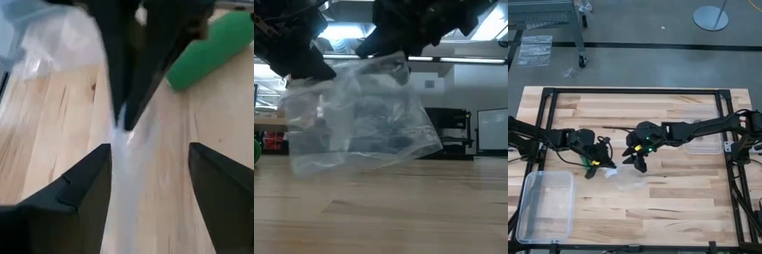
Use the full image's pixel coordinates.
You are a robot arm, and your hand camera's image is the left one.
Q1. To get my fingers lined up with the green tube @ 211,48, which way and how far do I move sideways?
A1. Right by 8.1 cm

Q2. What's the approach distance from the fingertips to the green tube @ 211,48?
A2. 18.2 cm

